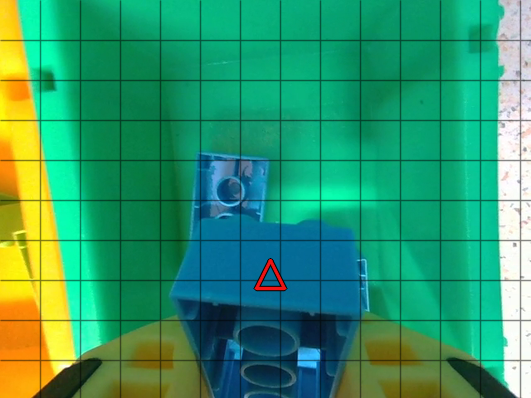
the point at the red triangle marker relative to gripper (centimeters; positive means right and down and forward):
[-0.1, -3.5, -2.1]
